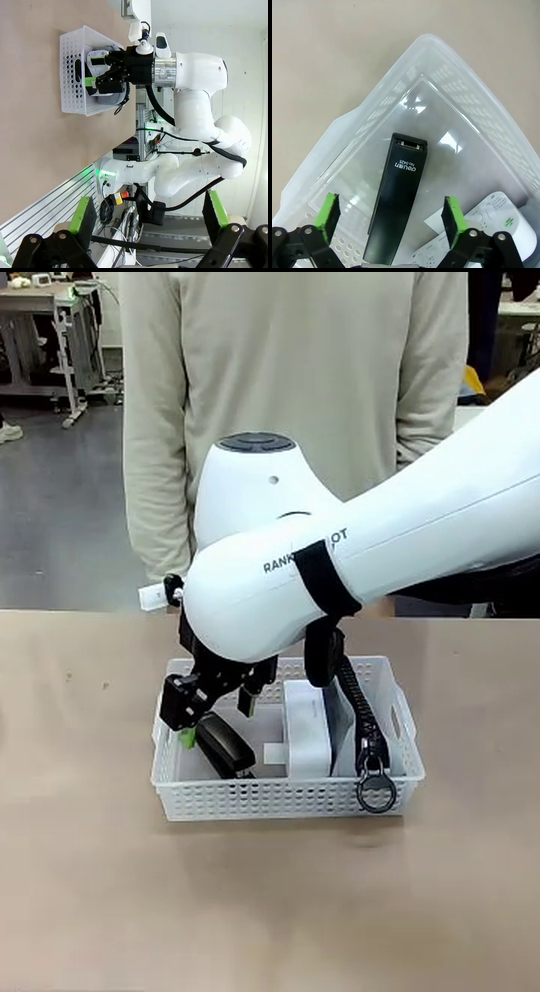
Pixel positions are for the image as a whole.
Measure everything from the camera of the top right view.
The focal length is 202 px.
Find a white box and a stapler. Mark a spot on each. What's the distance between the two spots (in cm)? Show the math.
White box: at (491, 220), depth: about 15.2 cm
Stapler: at (399, 190), depth: about 17.2 cm
Offset across the image: about 8.8 cm
Depth offset = 17.2 - 15.2 = 2.0 cm
Total distance = sqrt(offset across the image^2 + depth offset^2) = sqrt(8.8^2 + 2.0^2) = 9.0 cm
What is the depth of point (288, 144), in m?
0.212
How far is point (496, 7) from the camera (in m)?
0.145
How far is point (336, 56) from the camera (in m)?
0.181
